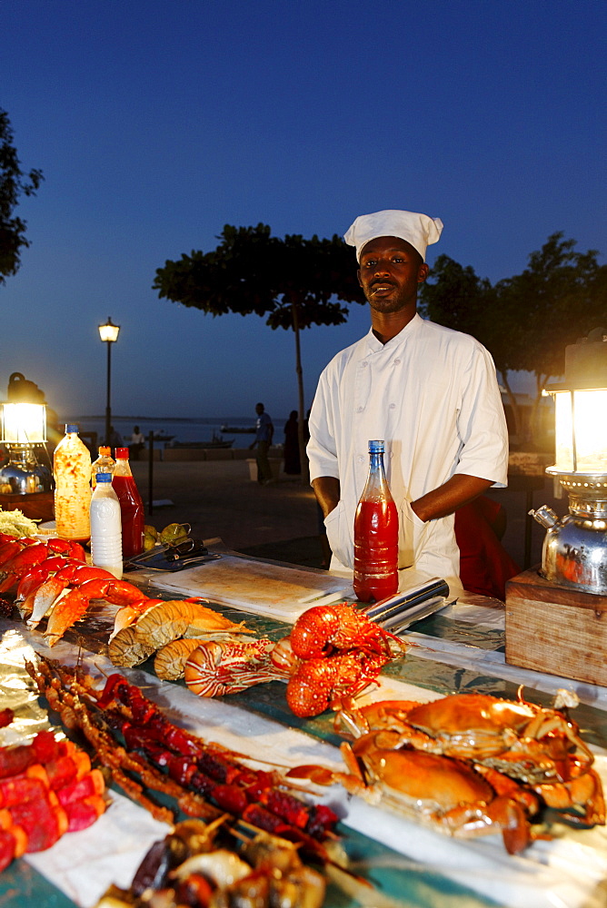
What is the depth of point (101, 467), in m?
2.760
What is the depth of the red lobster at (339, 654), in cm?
150.0
